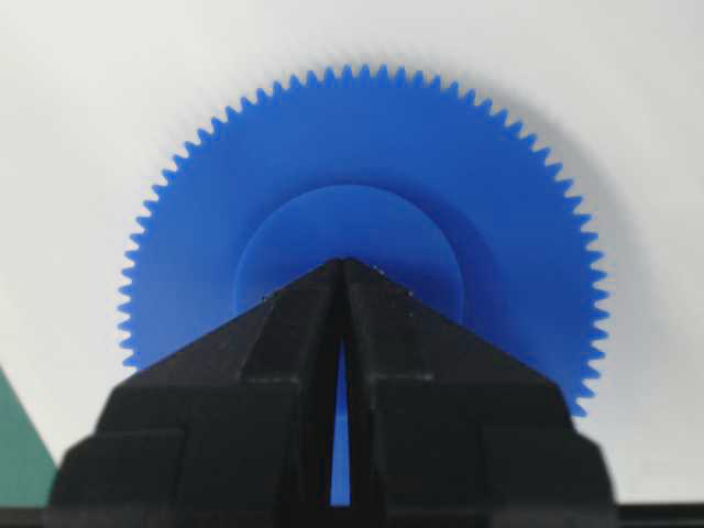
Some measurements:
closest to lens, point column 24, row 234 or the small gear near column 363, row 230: The small gear near column 363, row 230.
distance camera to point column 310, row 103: 0.176 meters.
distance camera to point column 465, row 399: 0.081 meters.
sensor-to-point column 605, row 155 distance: 0.182 meters.
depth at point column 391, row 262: 0.170 meters.
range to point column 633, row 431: 0.182 meters.
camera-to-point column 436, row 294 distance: 0.170 meters.
